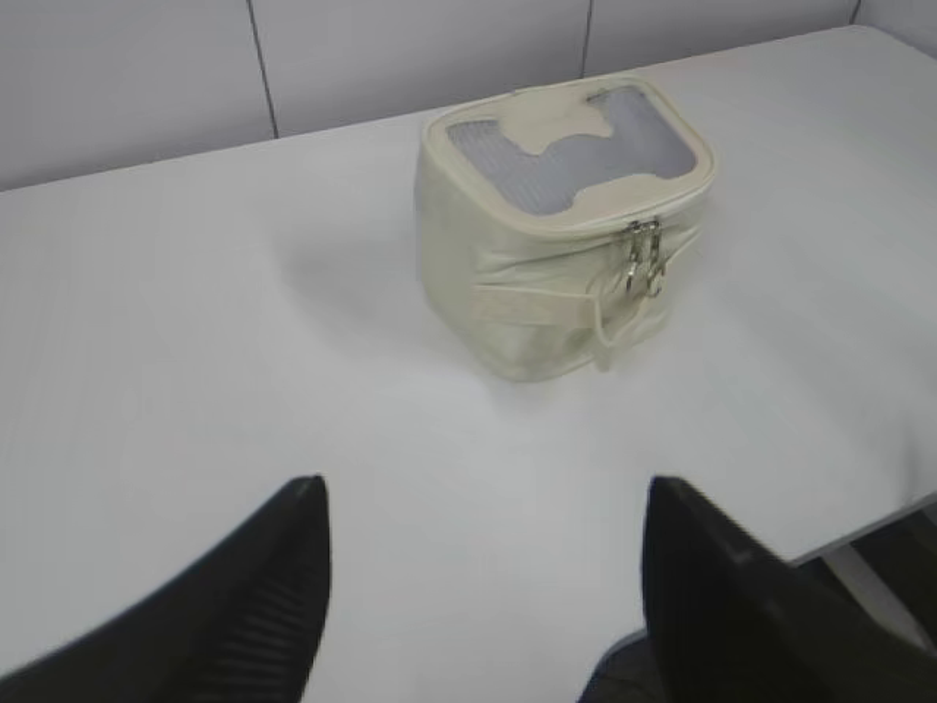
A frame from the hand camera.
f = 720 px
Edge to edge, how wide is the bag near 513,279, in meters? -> About 0.194 meters across.
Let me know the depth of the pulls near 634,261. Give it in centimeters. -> The pulls near 634,261 sits about 44.4 centimeters away.
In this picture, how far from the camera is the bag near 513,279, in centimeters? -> The bag near 513,279 sits about 43.0 centimeters away.
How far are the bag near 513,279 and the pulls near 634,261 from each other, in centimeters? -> The distance is about 7.8 centimeters.
